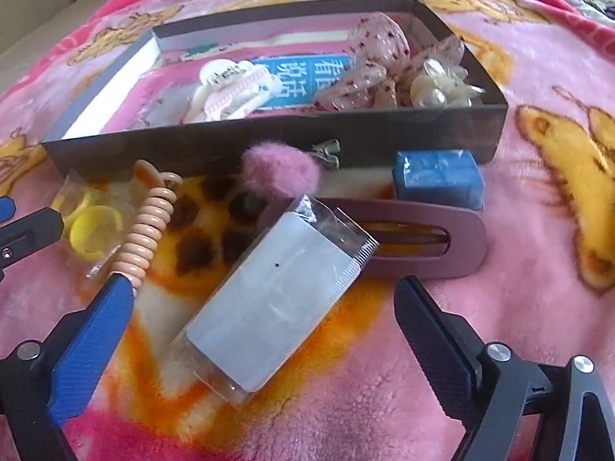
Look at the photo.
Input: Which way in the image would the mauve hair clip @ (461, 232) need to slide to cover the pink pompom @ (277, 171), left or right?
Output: left
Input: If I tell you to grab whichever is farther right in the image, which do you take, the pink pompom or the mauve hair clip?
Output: the mauve hair clip
